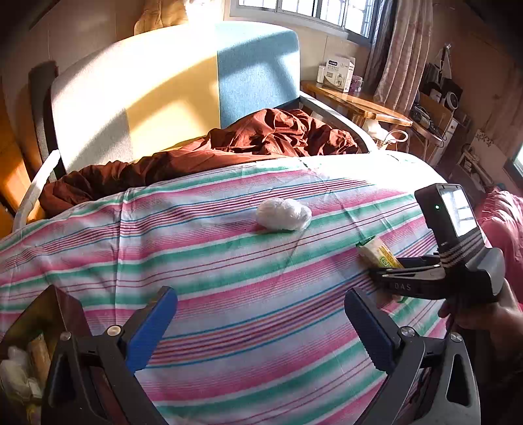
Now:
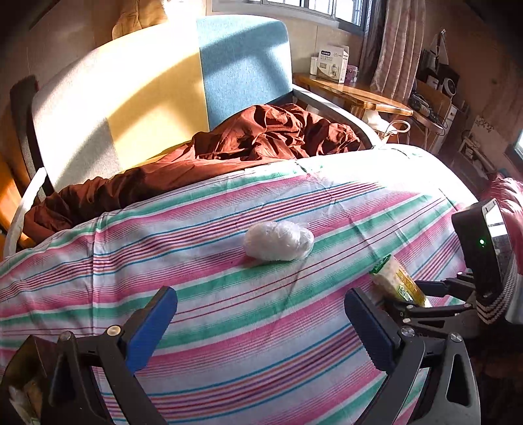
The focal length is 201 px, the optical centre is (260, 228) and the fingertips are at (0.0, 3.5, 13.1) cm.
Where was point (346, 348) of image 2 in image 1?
[337, 303]
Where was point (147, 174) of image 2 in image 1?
[173, 158]
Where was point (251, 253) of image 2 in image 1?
[262, 221]
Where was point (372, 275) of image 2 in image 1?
[358, 247]
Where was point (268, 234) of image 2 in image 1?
[276, 207]
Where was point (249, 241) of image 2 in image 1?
[260, 212]
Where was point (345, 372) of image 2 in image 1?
[336, 323]
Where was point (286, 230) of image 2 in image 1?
[290, 204]
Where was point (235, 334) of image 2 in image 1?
[245, 283]
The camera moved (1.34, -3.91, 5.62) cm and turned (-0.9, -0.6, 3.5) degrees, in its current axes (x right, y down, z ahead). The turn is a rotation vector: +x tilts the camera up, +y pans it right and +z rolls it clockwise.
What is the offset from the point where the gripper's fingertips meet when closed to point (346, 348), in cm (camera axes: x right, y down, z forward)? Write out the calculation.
Same point in image 1: (337, 303)
Lens distortion: too large to triangulate
Estimated depth ≈ 16.2 cm
Right of the camera ≈ 8.7 cm
Down from the camera ≈ 11.9 cm
From the fingertips = (right, down, depth) - fingertips = (8.7, 11.9, 16.2) - (0.0, 3.5, 13.1) = (8.7, 8.4, 3.1) cm
Would the fingertips close on that exact spot? no
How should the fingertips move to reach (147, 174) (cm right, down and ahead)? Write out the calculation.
Same point in image 1: (173, 158)
Lens distortion: too large to triangulate
Estimated depth ≈ 26.3 cm
Right of the camera ≈ -17.1 cm
Down from the camera ≈ -8.2 cm
From the fingertips = (right, down, depth) - fingertips = (-17.1, -8.2, 26.3) - (0.0, 3.5, 13.1) = (-17.1, -11.7, 13.2) cm
Would the fingertips close on that exact spot? no
